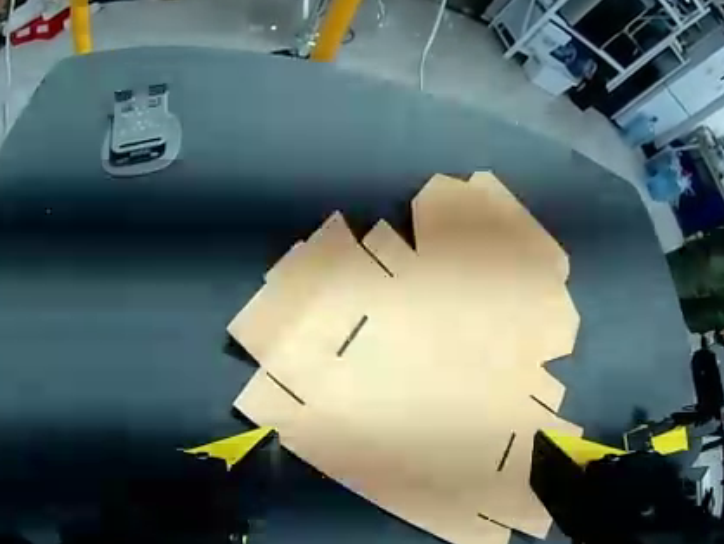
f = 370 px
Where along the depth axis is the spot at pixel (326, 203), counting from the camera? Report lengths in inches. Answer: ~13.4 in
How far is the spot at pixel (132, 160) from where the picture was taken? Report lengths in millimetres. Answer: ~280 mm
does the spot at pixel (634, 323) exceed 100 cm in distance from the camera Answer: no
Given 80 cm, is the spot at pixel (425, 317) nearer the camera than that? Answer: yes
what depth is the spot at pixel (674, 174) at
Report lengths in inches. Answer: ~101.6 in
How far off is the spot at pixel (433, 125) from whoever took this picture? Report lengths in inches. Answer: ~17.8 in
